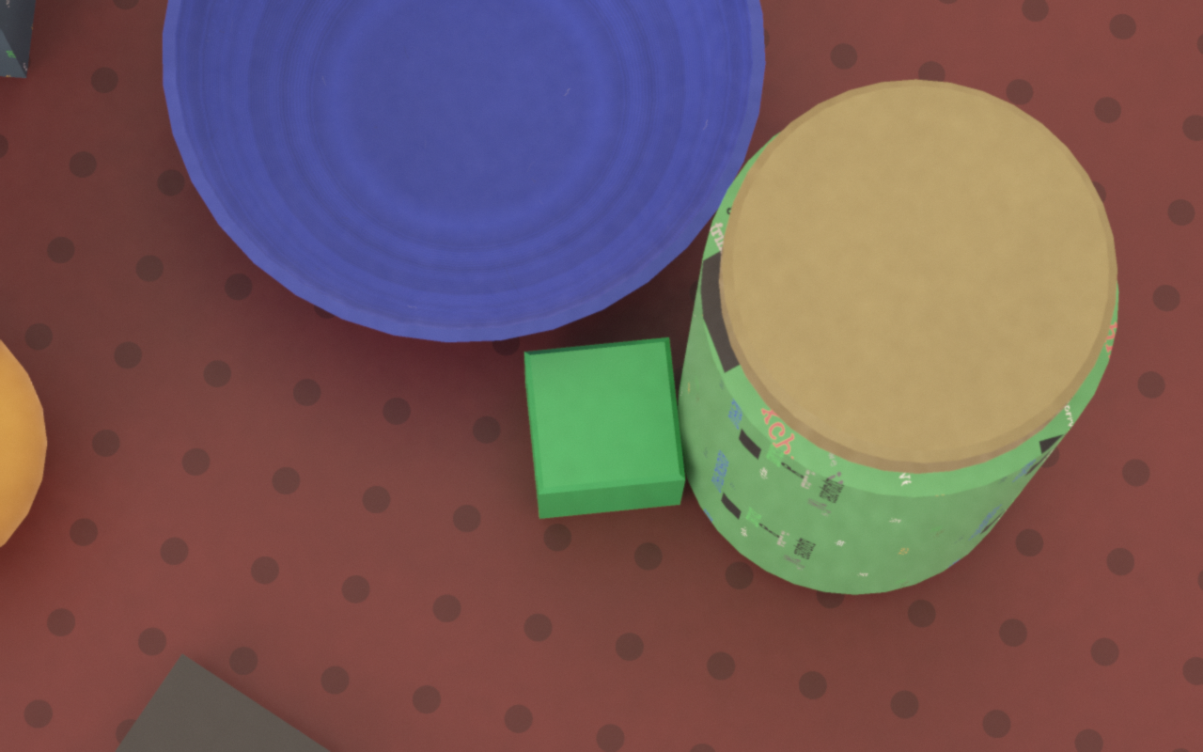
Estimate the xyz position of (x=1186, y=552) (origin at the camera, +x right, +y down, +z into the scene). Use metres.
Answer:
(0.142, 0.043, 0.762)

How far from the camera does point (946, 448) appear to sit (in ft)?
2.002

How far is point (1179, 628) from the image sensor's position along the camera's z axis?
75.7 cm

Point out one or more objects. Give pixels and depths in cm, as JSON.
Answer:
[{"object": "jar", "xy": [892, 333], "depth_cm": 61.5}]

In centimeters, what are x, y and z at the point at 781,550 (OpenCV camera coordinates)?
(4.1, 4.0, 72.1)

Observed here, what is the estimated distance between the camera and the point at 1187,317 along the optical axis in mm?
775

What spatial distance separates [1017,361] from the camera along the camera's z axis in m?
0.614

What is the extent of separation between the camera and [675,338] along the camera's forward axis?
0.772 meters

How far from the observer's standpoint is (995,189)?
24.49 inches

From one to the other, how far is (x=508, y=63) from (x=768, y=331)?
19.0 cm

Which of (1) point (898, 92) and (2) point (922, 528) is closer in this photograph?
(1) point (898, 92)

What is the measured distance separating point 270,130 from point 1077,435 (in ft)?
0.695

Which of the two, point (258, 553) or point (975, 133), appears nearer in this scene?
point (975, 133)

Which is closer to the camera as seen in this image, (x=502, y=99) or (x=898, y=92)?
(x=898, y=92)

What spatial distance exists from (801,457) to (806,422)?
1.8 centimetres

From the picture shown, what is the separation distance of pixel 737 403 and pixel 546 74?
0.175m

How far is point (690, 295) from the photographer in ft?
2.540

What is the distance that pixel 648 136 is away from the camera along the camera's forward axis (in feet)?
2.537
